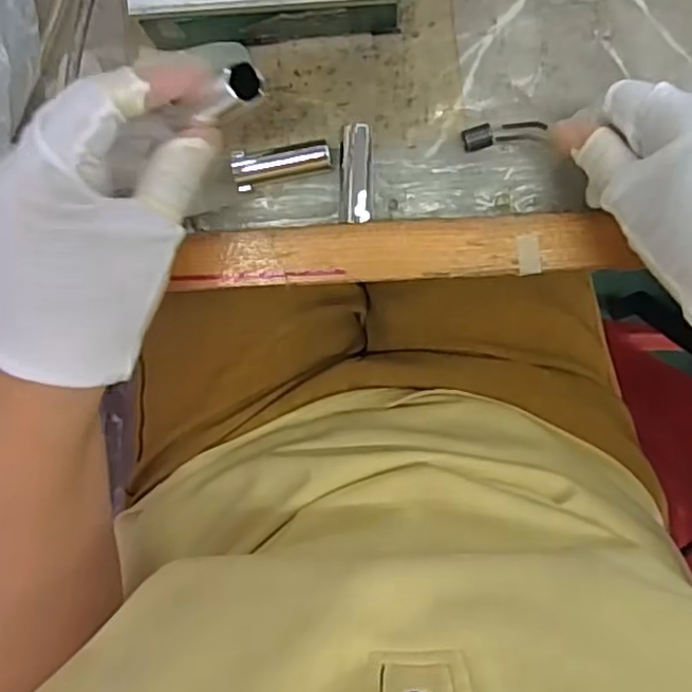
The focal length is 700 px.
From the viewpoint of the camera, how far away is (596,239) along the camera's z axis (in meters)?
0.332

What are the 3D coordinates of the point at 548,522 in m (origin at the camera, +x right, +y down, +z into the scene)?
(0.089, 0.075, 0.321)

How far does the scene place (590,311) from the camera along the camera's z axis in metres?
0.464

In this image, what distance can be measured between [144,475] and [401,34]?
30.7cm

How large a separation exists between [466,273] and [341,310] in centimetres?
14.7

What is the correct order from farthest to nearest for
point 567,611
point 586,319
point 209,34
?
1. point 586,319
2. point 209,34
3. point 567,611

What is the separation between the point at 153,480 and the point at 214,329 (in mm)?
102

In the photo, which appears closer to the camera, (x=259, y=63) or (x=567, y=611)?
(x=567, y=611)

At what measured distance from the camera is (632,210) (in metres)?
0.281

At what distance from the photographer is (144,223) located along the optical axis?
261 millimetres

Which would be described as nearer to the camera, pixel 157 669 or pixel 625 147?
pixel 157 669

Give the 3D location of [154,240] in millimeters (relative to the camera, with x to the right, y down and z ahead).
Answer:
(-74, -42, 265)

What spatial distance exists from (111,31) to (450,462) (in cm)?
28.1

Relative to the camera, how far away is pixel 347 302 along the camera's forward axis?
47.0cm

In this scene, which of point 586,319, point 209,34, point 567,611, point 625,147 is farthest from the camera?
point 586,319

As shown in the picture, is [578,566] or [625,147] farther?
[625,147]

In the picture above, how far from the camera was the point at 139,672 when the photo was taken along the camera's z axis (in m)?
0.243

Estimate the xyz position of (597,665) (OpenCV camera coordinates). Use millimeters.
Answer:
(75, 94, 223)

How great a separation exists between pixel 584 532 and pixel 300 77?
0.832 ft

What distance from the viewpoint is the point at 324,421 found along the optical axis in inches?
16.25

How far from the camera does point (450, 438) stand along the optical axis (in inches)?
15.16

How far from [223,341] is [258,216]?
10.1 cm

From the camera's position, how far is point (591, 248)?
33.3cm
